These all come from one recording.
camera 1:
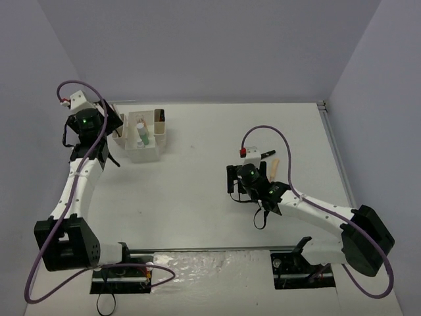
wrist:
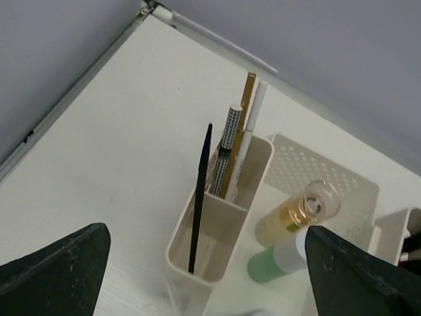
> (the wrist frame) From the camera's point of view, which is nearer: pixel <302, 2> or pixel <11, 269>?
Pixel <11, 269>
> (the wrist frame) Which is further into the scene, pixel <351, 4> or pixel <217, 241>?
Pixel <351, 4>
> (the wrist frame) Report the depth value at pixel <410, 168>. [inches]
About 20.6 in
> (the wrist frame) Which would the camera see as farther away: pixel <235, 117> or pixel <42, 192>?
Pixel <42, 192>
